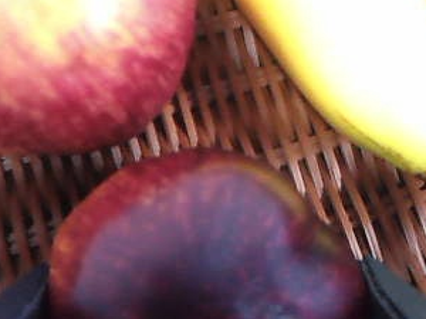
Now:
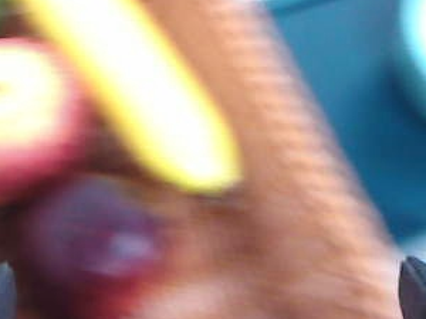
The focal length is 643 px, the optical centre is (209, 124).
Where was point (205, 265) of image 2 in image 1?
hidden
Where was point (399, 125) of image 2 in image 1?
out of view
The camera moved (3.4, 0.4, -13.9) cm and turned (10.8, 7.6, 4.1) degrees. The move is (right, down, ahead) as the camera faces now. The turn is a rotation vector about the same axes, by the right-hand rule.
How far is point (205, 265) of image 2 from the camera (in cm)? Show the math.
Same point in image 1: hidden, so can't triangulate
Depth ~ 30.3 cm
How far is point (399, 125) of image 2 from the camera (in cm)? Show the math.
Same point in image 1: out of view, so can't triangulate
Depth ~ 35.5 cm
